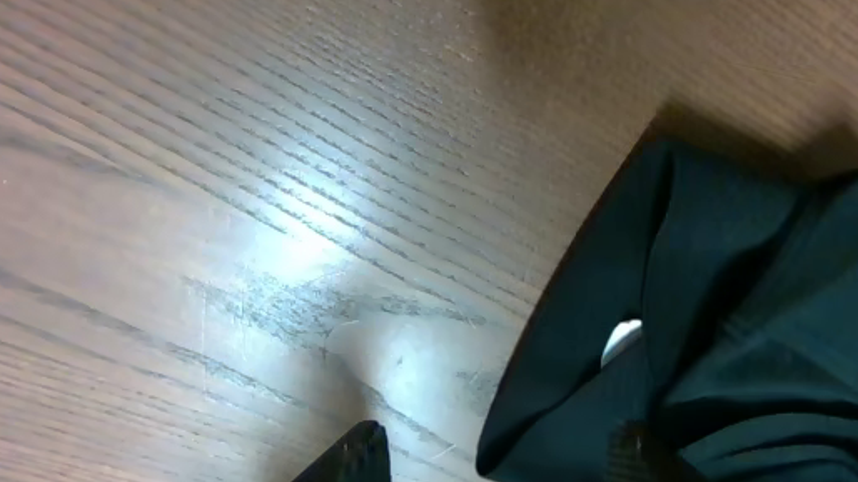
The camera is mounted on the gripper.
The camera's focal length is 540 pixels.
- lateral correction for the dark fabric at x=823, y=369: right
- forward gap from the fingertips along the tool axis to the dark fabric at x=823, y=369 (metres): 0.12
